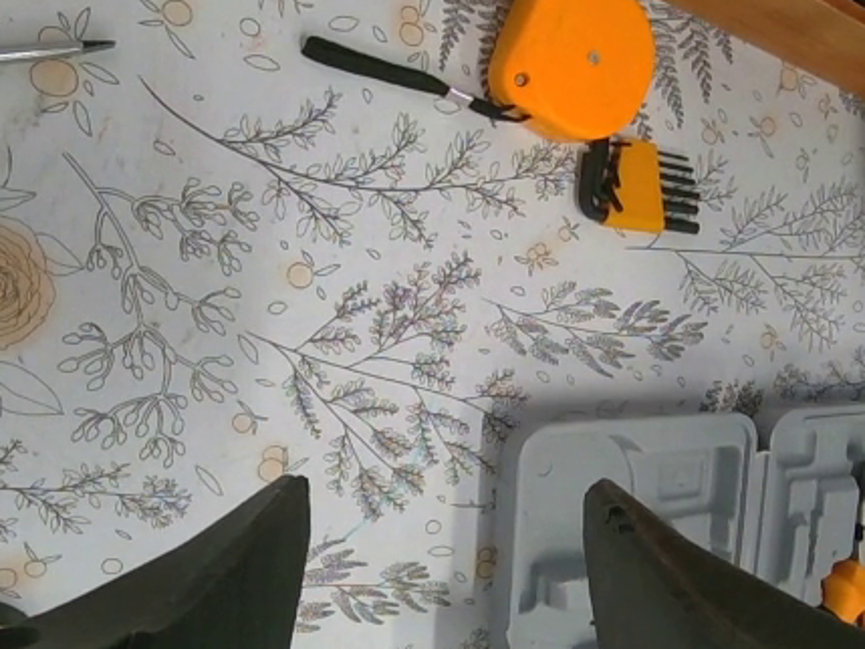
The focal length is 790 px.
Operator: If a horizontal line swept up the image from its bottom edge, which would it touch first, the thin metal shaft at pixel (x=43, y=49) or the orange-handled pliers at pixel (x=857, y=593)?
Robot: the orange-handled pliers
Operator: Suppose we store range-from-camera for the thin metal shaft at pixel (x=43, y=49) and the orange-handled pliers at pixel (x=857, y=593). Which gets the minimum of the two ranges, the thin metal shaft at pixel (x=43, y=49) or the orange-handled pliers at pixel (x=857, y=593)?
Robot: the thin metal shaft
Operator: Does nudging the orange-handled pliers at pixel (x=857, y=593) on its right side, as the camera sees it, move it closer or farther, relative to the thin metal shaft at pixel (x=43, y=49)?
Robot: closer
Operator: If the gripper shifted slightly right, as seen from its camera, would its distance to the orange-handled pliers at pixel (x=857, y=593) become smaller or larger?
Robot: smaller
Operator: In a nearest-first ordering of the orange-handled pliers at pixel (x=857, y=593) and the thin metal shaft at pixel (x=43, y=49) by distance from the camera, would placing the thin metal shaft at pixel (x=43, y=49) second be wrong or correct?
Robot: wrong
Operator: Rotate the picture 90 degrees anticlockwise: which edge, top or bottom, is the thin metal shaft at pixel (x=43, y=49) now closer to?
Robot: bottom
